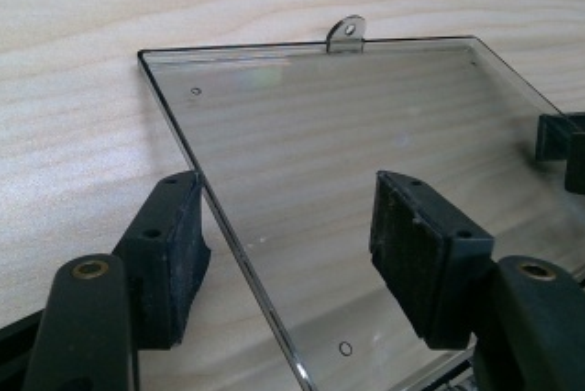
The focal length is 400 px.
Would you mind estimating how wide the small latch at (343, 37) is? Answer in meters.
Approximately 0.014 m.
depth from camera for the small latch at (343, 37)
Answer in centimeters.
The depth is 17.3 cm.
